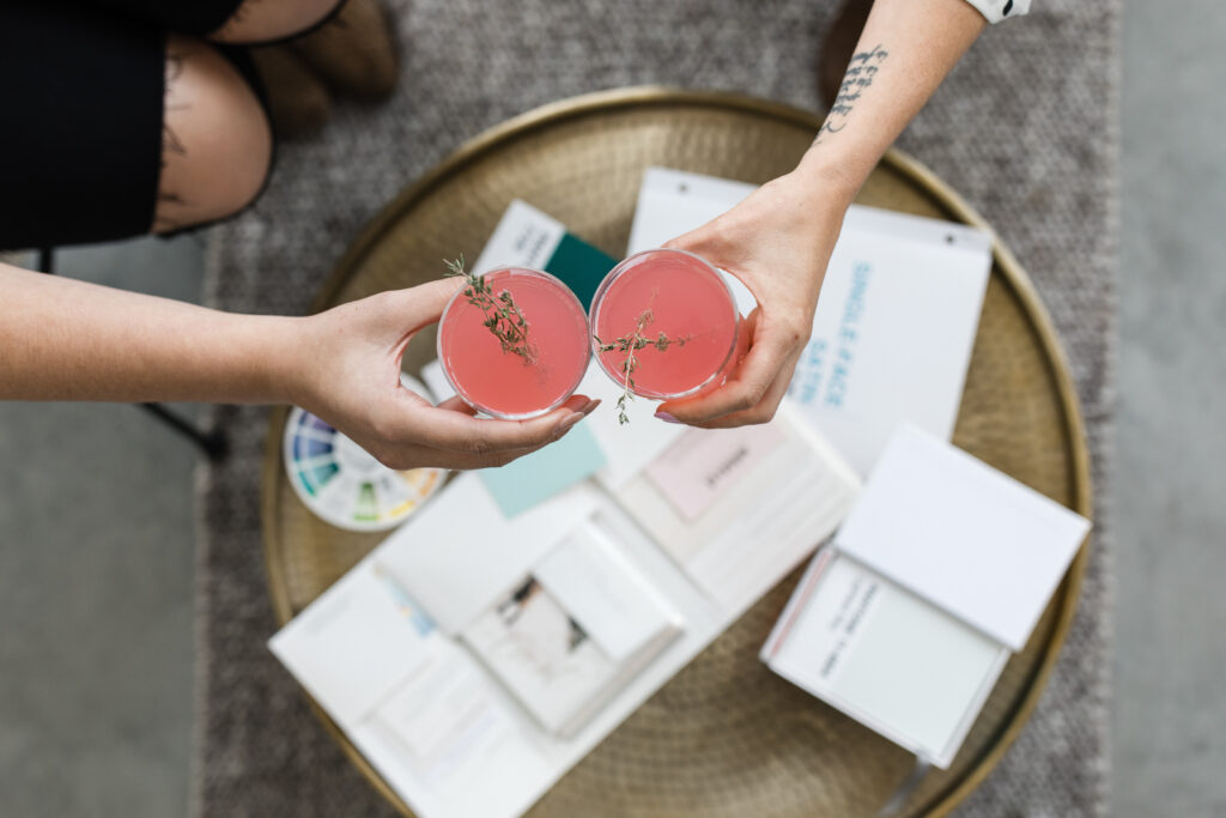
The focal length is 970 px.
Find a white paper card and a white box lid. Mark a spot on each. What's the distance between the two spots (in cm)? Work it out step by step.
White paper card: at (860, 310), depth ≈ 77.7 cm
White box lid: at (963, 535), depth ≈ 73.8 cm
Gap across the image ≈ 18.8 cm
Depth gap = 77.7 - 73.8 = 3.9 cm
Straight-line distance = √(gap across the image² + depth gap²) = √(18.8² + 3.9²) = 19.2 cm
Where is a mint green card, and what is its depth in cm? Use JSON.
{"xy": [545, 471], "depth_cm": 75.9}
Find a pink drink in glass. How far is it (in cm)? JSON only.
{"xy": [510, 369], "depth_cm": 56.5}
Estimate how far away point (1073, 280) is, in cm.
109.1
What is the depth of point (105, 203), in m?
0.72
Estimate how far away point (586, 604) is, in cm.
74.7
